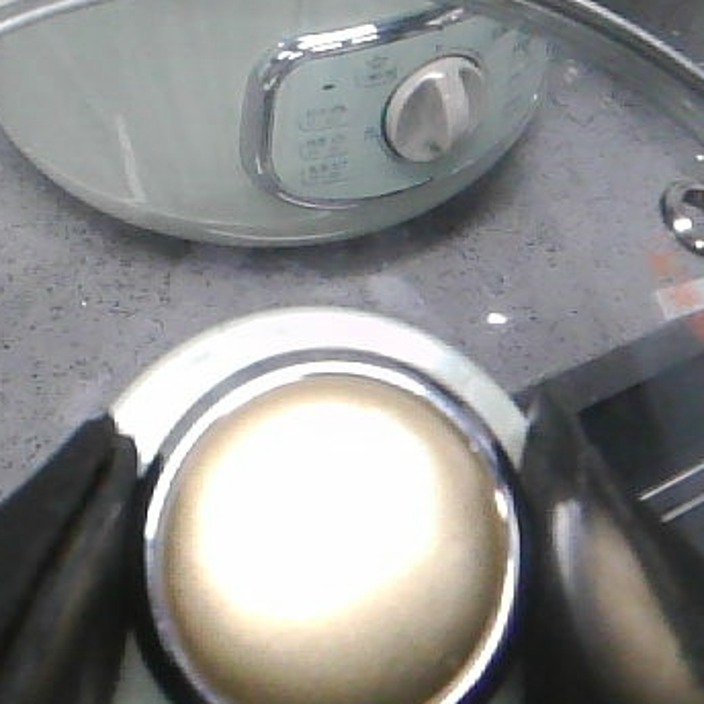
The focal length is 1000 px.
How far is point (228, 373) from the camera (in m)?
0.12
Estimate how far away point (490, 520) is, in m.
0.11
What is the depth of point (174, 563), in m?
0.10
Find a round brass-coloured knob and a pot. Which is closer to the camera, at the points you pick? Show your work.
Round brass-coloured knob: pixel (332, 524), depth: about 10.6 cm
Pot: pixel (355, 111), depth: about 32.4 cm
Comparison: 10.6 < 32.4
Closer to the camera: round brass-coloured knob
